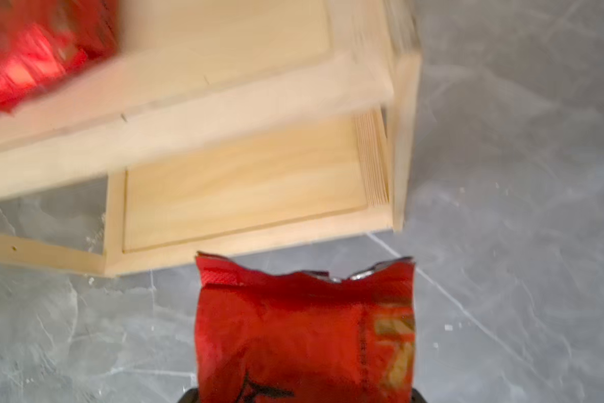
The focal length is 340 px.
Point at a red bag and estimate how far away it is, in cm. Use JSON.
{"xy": [287, 385], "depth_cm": 7.8}
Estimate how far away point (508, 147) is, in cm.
31.9
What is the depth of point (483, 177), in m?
0.32
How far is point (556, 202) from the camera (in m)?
0.30
